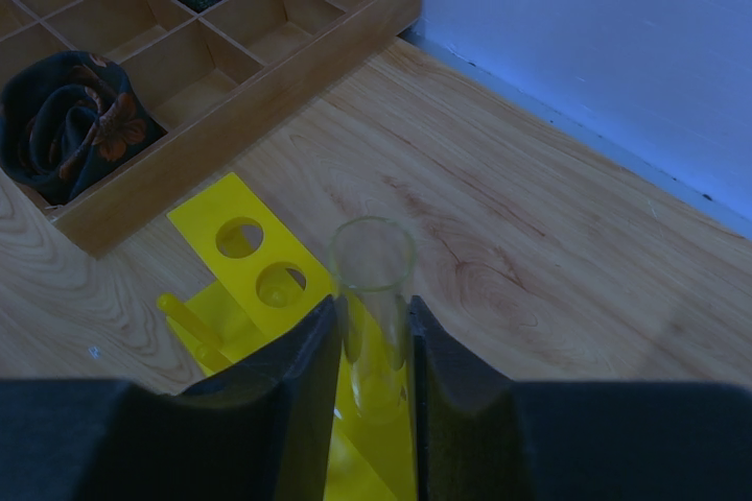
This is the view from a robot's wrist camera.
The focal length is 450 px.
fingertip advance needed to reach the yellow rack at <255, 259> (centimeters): 4.4
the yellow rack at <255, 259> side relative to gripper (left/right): left
